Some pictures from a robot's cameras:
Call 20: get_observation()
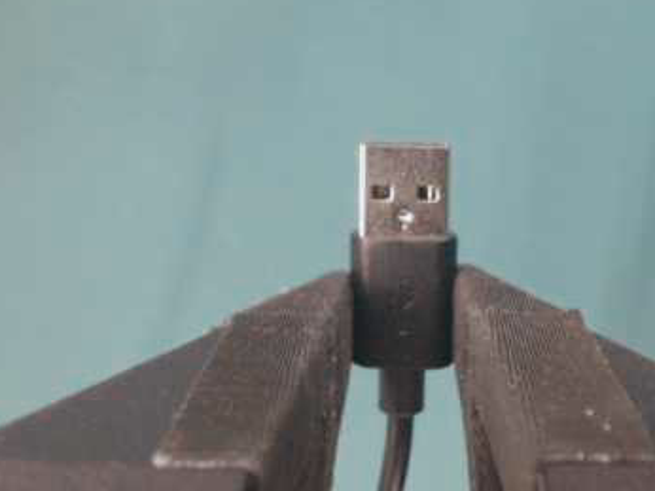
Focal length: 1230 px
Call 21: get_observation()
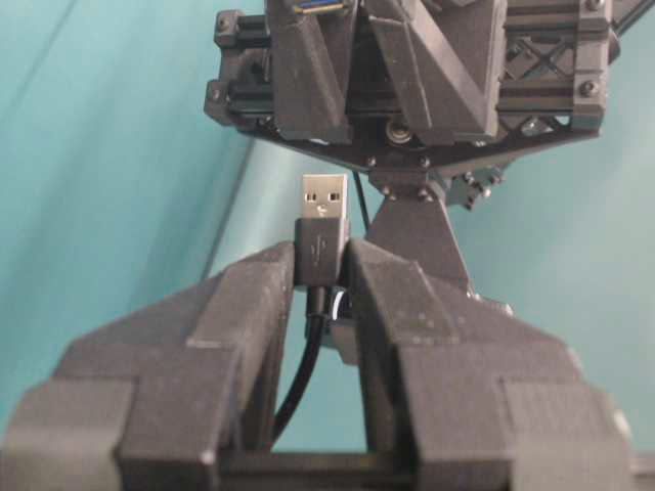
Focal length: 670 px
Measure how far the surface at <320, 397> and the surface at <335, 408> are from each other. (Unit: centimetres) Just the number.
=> 1.9
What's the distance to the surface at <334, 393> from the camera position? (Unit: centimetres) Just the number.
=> 69.4
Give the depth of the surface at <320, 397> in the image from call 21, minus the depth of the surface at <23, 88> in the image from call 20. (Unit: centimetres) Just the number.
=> 45.3
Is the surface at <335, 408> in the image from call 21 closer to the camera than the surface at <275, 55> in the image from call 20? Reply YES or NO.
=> NO
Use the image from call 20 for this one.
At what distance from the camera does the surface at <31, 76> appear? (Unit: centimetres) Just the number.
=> 24.0
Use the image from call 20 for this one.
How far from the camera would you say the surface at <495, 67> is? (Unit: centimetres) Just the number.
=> 25.7
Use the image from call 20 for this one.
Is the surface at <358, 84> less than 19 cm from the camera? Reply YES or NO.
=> NO
